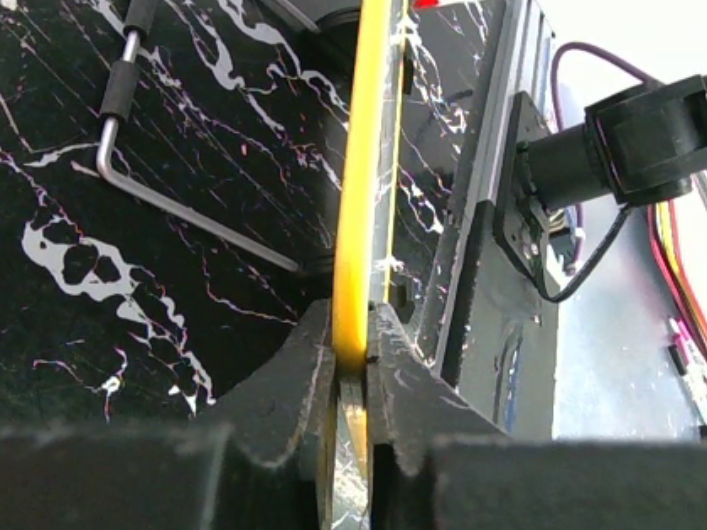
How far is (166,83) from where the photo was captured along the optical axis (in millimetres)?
279

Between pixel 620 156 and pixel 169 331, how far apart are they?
0.375 meters

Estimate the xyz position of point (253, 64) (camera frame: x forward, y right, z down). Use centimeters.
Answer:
(32.8, -5.0, -10.1)

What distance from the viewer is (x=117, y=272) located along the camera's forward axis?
238mm

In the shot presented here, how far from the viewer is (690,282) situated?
85.7 cm

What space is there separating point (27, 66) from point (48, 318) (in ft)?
0.297

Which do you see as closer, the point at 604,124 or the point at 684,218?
the point at 604,124

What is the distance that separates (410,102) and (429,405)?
0.385 meters

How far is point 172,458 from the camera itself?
3.7 centimetres

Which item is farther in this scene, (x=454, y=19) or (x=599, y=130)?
(x=454, y=19)

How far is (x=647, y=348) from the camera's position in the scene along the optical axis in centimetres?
73.4

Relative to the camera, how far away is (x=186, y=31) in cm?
29.6

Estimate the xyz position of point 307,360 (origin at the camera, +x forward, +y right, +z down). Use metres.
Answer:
(0.111, -0.008, 0.016)

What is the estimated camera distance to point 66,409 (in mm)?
212

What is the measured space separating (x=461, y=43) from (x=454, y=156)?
129mm

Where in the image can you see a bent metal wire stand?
[118, 88]

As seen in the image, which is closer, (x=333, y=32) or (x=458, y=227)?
(x=333, y=32)

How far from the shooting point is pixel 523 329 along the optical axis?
1.605 feet
